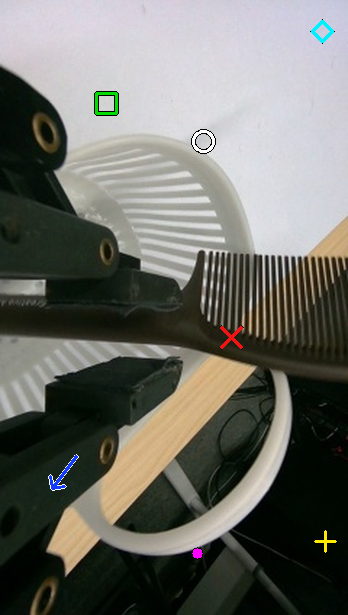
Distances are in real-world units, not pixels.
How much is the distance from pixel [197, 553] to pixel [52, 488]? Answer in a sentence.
Pixel [52, 488] lies at a distance from pixel [197, 553] of about 1892 mm.
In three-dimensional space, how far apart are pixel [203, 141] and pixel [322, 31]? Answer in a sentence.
A straight line from pixel [203, 141] to pixel [322, 31] would be 159 mm long.
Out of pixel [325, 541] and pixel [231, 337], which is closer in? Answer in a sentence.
Of pixel [231, 337] and pixel [325, 541], the one nearer the lens is pixel [231, 337].
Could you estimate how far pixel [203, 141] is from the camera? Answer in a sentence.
The z-distance from the camera to pixel [203, 141] is 219 mm.
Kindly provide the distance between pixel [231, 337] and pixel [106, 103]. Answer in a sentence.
The real-world distance between pixel [231, 337] and pixel [106, 103] is approximately 155 mm.
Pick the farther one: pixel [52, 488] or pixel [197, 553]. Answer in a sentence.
Of the two, pixel [52, 488] and pixel [197, 553], the farther is pixel [197, 553].
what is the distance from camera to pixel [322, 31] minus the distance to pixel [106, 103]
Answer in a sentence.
From the camera, pixel [322, 31] is more distant than pixel [106, 103] by 89 mm.
